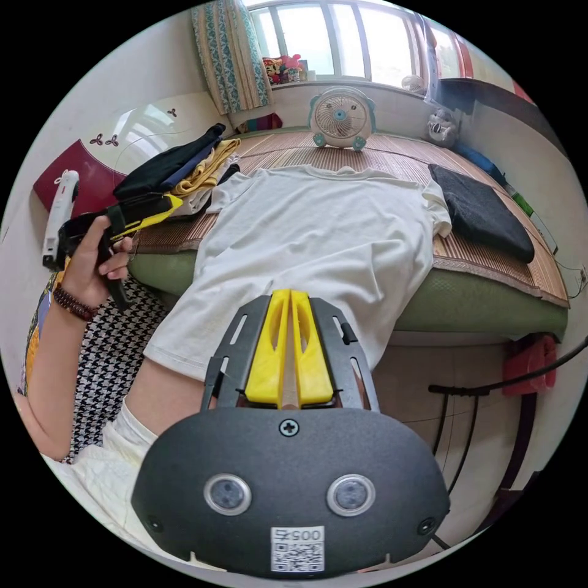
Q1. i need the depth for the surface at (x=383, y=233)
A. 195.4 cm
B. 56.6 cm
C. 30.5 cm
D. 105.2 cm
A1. C

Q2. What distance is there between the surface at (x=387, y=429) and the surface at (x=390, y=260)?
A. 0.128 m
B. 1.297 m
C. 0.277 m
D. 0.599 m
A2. C

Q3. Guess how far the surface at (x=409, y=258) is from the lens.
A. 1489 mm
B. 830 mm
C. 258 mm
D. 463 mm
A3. C

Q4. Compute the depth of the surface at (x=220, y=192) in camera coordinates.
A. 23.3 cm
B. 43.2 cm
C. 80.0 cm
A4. B

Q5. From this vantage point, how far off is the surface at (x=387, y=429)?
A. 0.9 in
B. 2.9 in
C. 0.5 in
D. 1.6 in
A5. D

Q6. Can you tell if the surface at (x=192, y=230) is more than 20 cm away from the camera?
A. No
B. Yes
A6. B

